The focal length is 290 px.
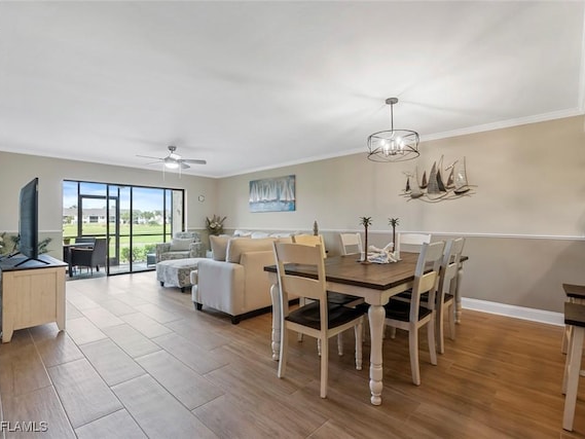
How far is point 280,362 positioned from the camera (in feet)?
7.05

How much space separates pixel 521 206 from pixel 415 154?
1.49 metres

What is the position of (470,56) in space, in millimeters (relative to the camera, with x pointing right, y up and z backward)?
(1334, 1224, -2116)

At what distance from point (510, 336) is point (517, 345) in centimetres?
23

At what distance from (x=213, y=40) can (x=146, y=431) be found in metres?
2.46

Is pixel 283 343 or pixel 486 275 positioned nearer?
pixel 283 343

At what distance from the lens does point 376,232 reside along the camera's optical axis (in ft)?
15.6

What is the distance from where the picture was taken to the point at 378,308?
6.03 feet

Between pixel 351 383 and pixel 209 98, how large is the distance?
2.89 meters

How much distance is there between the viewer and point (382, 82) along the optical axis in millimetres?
2582

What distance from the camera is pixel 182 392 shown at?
2.00 metres

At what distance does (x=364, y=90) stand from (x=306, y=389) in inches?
102

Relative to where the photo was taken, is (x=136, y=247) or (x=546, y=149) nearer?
(x=546, y=149)

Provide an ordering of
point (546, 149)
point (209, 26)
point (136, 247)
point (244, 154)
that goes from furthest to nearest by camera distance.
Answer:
point (136, 247), point (244, 154), point (546, 149), point (209, 26)

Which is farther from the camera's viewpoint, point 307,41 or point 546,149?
point 546,149

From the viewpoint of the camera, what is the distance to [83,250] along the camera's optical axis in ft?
20.0

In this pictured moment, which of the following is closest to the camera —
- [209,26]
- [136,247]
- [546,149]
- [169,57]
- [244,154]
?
[209,26]

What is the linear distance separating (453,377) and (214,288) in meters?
2.59

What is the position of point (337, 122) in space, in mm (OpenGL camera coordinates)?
(588, 1243, -3713)

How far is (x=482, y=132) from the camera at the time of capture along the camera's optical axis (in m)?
3.66

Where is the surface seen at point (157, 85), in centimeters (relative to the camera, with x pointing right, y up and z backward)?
(-123, 123, -274)

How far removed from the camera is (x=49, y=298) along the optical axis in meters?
3.11

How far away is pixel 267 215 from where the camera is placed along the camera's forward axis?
6712 millimetres
